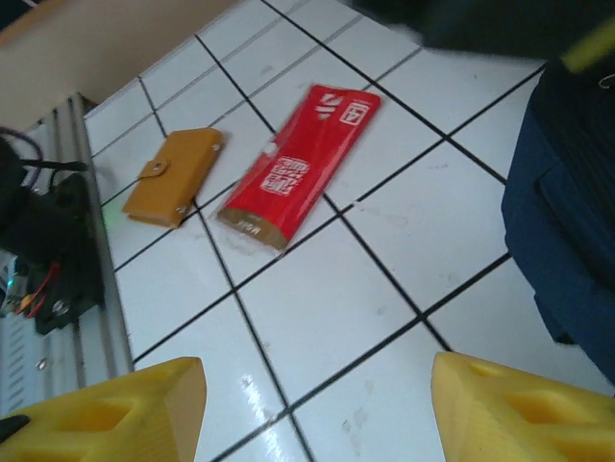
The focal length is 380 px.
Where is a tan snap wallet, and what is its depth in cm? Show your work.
Pixel: (178, 176)
Endpoints: (148, 223), (199, 128)
Span in pixels = sqrt((199 - 148)^2 + (223 - 128)^2) = 108 px
Actual span ≈ 10.9 cm
Distance from the camera = focal length * actual span / span in pixels = 380 * 10.9 / 108 = 38.4 cm
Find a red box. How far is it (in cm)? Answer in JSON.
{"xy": [298, 169], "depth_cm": 31.9}
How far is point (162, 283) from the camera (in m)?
0.33
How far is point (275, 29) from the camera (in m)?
0.46
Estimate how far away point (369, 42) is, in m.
0.38
